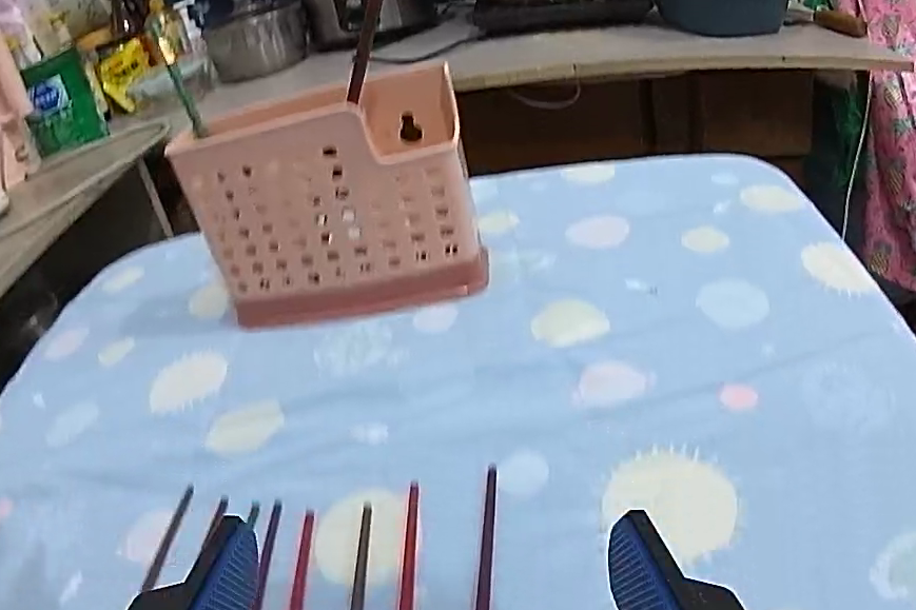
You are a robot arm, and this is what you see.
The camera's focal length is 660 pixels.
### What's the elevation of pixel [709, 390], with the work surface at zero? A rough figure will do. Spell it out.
zero millimetres

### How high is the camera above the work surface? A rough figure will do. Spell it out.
two hundred forty-one millimetres

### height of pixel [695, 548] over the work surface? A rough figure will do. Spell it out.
zero millimetres

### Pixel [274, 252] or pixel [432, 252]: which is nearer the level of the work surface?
pixel [432, 252]

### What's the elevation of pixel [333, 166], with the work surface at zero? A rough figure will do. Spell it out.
one hundred eight millimetres

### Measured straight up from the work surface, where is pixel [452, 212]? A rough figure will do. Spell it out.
fifty-eight millimetres

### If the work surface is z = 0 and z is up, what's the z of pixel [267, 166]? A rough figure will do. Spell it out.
one hundred seventeen millimetres

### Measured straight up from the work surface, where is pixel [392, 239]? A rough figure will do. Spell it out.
forty-nine millimetres

